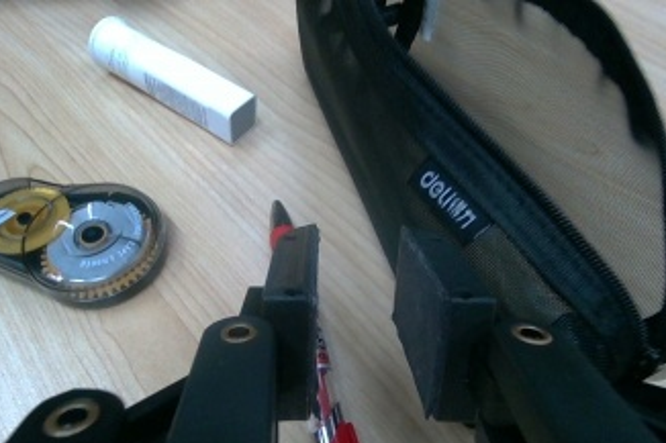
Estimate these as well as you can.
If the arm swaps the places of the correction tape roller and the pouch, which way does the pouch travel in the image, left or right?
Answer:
Left.
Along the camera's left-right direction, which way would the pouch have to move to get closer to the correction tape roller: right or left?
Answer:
Left.
